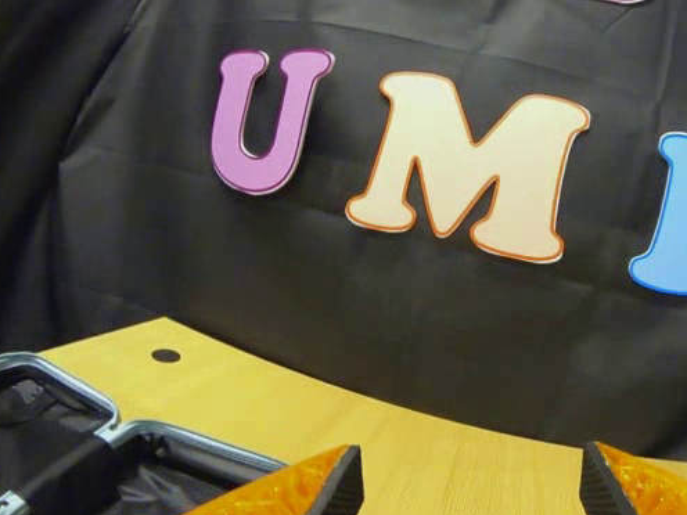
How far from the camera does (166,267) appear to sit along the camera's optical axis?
962 mm

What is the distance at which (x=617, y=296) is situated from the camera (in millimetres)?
658

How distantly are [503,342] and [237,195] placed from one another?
607 mm

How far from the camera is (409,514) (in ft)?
1.555

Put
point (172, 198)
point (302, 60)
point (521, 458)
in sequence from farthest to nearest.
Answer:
point (172, 198) → point (302, 60) → point (521, 458)

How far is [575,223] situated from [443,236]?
0.763 ft

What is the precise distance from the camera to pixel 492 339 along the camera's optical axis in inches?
28.96

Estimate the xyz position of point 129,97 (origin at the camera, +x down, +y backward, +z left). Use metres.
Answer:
(-0.458, -1.013, 0.599)

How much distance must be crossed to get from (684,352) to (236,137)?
998mm

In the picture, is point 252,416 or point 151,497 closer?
point 151,497

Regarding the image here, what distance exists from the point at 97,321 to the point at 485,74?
3.677 ft

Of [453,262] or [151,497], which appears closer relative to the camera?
[151,497]

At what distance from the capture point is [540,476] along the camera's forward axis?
1.862 feet

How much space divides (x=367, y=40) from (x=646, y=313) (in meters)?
0.803

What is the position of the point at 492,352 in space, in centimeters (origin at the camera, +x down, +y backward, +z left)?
(19.1, -73.6, -25.6)

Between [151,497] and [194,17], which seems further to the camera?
[194,17]

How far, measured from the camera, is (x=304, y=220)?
0.843 meters

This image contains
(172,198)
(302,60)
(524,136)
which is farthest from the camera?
(172,198)

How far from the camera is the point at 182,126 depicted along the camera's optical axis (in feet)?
3.099

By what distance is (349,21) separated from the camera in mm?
824

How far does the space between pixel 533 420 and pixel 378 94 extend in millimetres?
751

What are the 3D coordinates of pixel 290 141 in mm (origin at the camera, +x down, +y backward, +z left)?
(-248, -835, 112)

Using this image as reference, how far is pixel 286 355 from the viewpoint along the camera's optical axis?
0.871m
